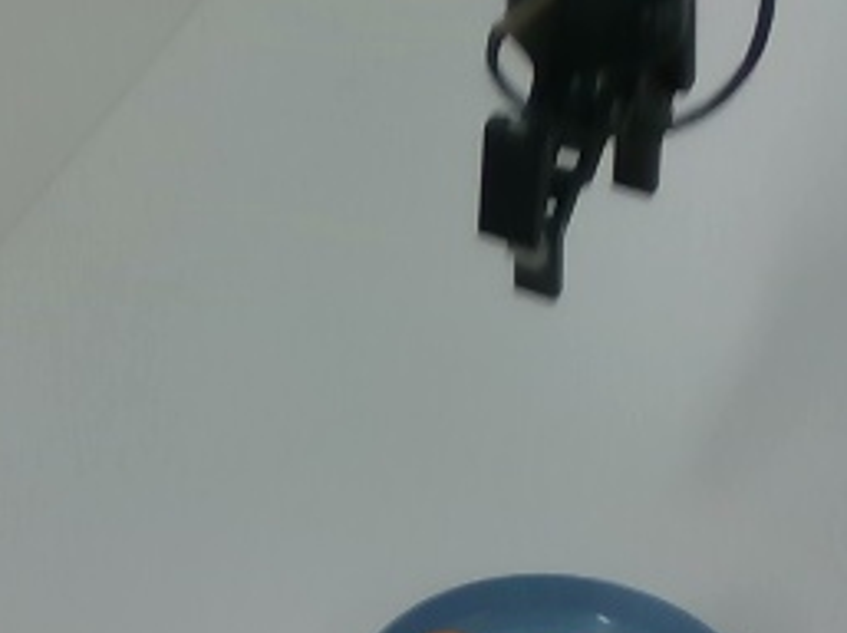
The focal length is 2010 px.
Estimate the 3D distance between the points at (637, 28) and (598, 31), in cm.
1.6
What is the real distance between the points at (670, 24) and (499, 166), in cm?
8.9
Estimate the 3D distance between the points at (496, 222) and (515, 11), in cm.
8.8
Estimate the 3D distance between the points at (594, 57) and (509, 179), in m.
0.060
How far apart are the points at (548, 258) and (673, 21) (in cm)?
11.8
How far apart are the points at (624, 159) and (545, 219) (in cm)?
10.3
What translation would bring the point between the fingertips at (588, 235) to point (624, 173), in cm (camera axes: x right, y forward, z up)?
2.1, 2.2, 3.1
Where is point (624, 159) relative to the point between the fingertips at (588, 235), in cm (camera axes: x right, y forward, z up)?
2.0, 1.8, 3.7
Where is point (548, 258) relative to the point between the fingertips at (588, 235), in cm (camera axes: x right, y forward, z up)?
-2.6, -4.7, -1.3
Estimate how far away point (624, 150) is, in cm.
93.6
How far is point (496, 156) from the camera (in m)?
0.829
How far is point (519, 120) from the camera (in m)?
0.822
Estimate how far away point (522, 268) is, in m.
0.879
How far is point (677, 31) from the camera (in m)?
0.823
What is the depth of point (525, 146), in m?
0.817
